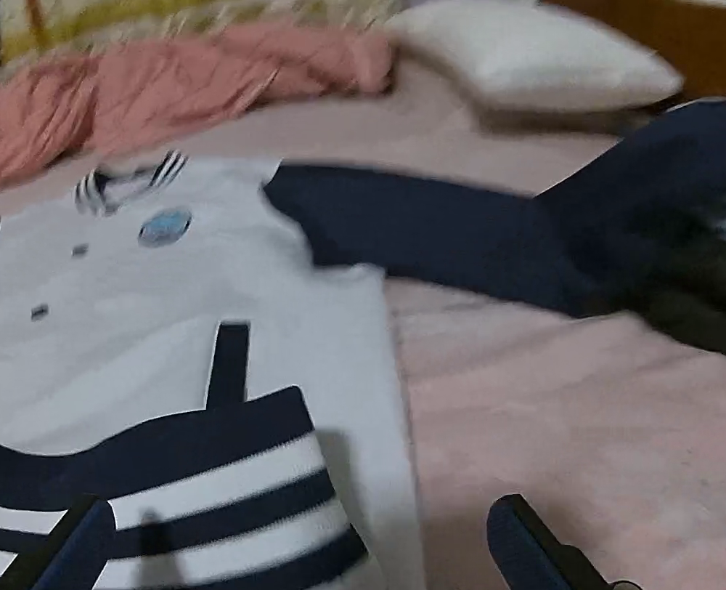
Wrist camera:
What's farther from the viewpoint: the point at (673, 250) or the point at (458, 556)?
The point at (673, 250) is further away.
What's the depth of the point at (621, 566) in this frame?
It's about 0.136 metres away.
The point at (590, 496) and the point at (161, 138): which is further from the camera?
The farther one is the point at (161, 138).
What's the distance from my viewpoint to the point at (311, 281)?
Depth: 0.309 metres.
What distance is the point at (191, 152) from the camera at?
Close to 0.733 metres.
